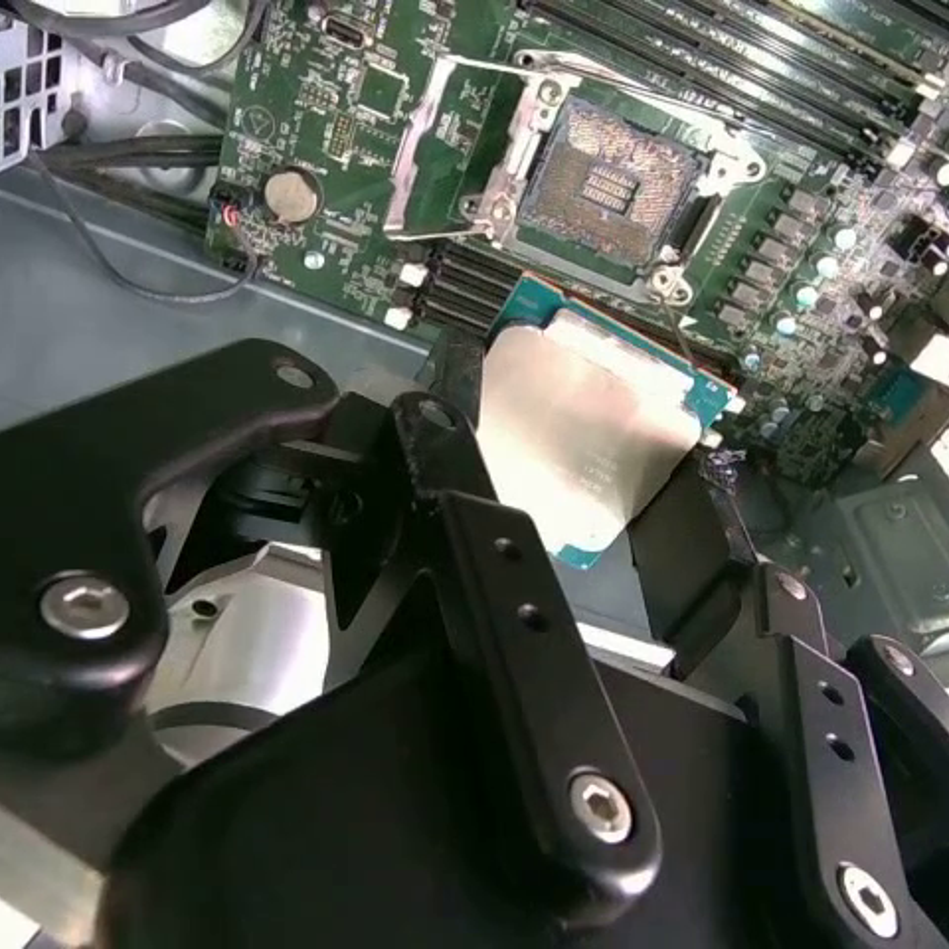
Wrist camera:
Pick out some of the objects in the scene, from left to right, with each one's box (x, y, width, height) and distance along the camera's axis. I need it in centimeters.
- black cable: [73, 40, 154, 89]; 29.6 cm
- black memory slot: [530, 0, 340, 164]; 28.4 cm
- black memory slot: [601, 0, 267, 136]; 28.3 cm
- black memory slot: [672, 0, 245, 119]; 27.3 cm

